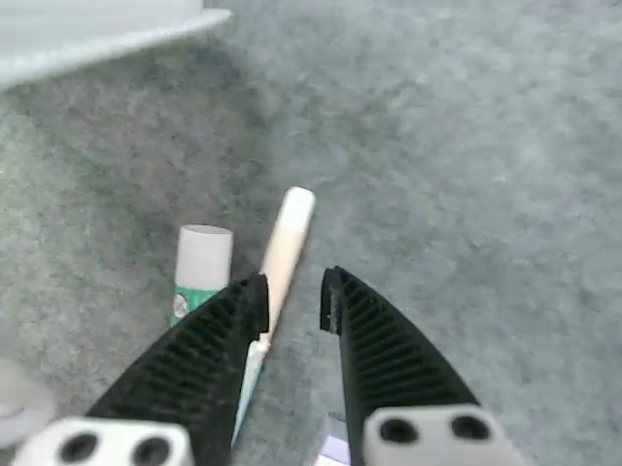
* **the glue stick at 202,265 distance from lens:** 16.2 cm
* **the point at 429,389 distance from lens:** 8.9 cm
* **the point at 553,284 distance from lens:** 18.2 cm
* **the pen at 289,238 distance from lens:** 17.3 cm
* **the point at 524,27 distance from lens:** 17.1 cm
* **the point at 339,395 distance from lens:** 18.7 cm
